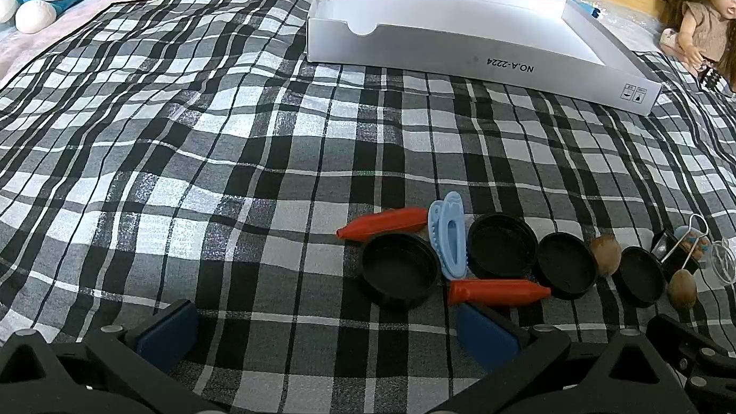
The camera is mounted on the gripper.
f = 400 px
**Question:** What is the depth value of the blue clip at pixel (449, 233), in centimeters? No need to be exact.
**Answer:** 17 centimeters

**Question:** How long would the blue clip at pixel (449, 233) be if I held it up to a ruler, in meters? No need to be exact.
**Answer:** 0.04 meters

